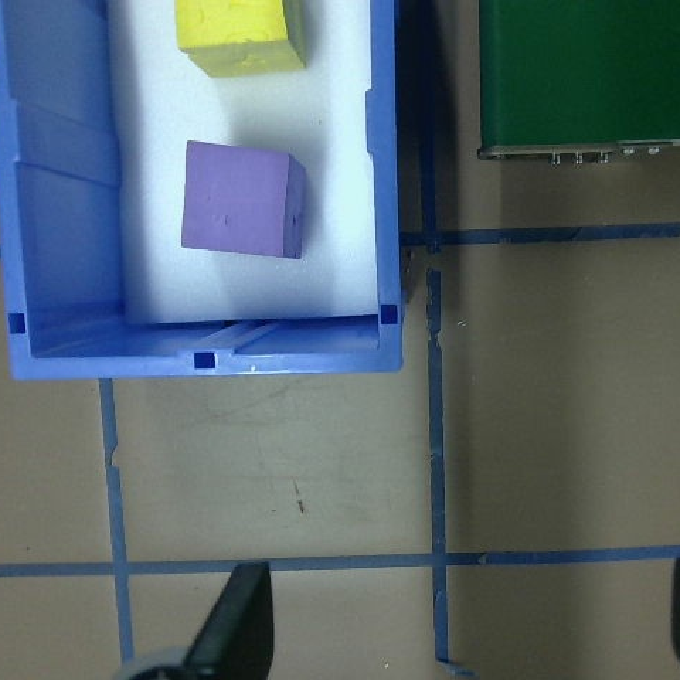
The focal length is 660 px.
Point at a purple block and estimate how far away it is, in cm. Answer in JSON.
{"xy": [241, 197], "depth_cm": 37.1}
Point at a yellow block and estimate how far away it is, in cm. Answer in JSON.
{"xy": [238, 36], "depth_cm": 36.5}
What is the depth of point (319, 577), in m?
0.478
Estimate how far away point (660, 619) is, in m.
0.477
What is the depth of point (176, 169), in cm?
42.9
